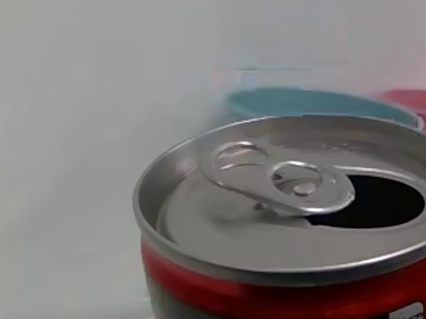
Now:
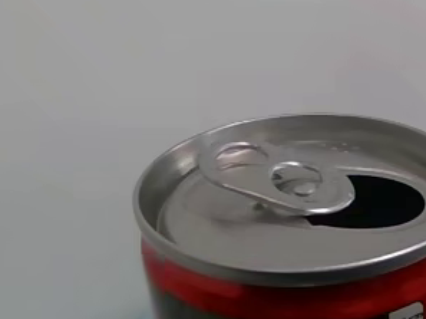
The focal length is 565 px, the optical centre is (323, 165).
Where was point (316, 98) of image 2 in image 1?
out of view
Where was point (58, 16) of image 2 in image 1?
out of view
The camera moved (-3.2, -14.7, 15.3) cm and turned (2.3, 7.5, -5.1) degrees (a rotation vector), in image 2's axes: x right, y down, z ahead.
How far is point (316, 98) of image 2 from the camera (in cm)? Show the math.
Same point in image 1: out of view, so can't triangulate
Depth by eye ~ 36.7 cm
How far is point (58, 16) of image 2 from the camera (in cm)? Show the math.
Same point in image 1: out of view, so can't triangulate
Depth by eye ~ 25.6 cm
